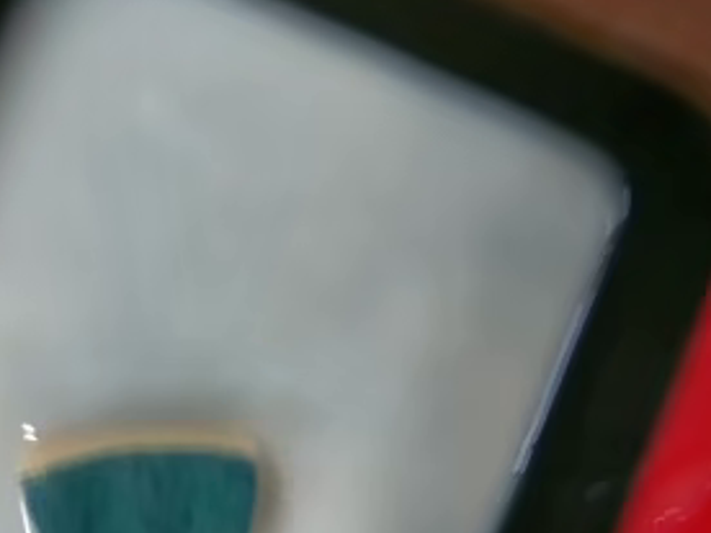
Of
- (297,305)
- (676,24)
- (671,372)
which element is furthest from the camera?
(676,24)

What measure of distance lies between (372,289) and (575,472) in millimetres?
67

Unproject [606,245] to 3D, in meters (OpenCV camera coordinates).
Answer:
(0.066, -0.005, 0.238)

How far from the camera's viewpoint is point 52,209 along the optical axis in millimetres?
207

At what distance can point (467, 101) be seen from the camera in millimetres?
234

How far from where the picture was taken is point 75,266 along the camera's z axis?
207 mm

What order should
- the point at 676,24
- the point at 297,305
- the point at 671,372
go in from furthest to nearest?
1. the point at 676,24
2. the point at 297,305
3. the point at 671,372

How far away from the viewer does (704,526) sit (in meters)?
0.238

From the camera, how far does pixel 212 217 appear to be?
0.708 ft

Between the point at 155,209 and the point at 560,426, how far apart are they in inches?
4.63

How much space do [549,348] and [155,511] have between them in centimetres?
11.4

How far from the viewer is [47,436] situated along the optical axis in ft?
0.660

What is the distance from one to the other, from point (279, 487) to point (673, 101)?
131 mm

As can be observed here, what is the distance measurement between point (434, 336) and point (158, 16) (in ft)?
0.363

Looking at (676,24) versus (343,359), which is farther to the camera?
(676,24)

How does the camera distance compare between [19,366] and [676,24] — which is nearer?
[19,366]

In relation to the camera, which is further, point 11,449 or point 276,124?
point 276,124

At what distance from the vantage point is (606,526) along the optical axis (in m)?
0.193

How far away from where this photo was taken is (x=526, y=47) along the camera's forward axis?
0.223 metres

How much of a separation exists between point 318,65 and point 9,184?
8.7 centimetres

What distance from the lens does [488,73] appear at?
229 millimetres

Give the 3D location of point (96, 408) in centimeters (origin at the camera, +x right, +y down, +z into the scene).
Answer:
(-6.6, 3.6, 20.5)

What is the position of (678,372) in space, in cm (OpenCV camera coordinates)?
(7.0, 2.4, 19.7)
